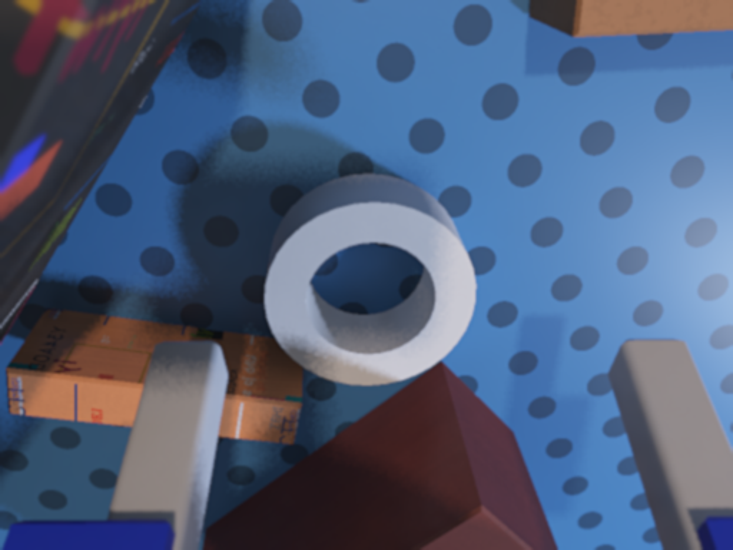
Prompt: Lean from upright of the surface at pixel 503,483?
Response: 0 deg

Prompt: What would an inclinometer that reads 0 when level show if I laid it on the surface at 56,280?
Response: 0 deg

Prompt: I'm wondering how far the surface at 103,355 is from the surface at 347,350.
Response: 6 cm

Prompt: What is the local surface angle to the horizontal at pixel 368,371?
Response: 0 deg

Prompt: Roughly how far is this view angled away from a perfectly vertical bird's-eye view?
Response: 29 deg

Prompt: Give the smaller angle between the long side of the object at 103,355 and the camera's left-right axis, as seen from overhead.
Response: 12 deg

